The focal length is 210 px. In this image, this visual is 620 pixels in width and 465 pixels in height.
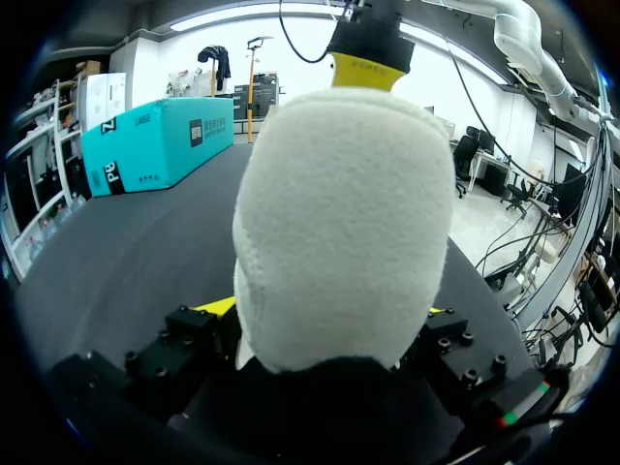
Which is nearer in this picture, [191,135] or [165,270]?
[165,270]

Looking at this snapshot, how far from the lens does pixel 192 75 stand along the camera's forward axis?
2026 millimetres

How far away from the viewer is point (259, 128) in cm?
273.8

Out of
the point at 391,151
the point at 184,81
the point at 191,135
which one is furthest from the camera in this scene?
the point at 184,81

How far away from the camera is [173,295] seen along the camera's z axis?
4.79 inches

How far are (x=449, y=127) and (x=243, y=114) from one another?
3400 mm

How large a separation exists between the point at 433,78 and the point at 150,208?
155.06 inches

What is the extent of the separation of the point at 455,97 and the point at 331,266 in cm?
419.0

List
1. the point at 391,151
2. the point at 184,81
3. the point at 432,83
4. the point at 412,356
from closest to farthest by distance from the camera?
the point at 391,151 → the point at 412,356 → the point at 184,81 → the point at 432,83

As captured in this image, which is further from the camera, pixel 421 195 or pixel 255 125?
pixel 255 125

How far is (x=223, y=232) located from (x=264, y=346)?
16.2cm

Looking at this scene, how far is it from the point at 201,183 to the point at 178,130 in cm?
11.6

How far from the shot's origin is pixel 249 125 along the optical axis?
7.174 feet

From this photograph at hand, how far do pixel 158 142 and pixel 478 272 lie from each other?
47.0cm

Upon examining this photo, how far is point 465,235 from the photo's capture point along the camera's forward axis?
5.426ft

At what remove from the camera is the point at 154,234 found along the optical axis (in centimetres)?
17.9

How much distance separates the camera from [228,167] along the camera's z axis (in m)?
0.38

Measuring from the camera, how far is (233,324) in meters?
0.08

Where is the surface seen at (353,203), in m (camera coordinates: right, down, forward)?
(0.008, -0.005, 0.041)

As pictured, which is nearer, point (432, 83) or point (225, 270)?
point (225, 270)

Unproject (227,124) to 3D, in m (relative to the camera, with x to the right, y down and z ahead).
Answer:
(-0.260, -0.310, 0.514)

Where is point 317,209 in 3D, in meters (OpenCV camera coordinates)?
(0.001, -0.004, 0.042)

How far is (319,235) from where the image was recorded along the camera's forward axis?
0.04 metres
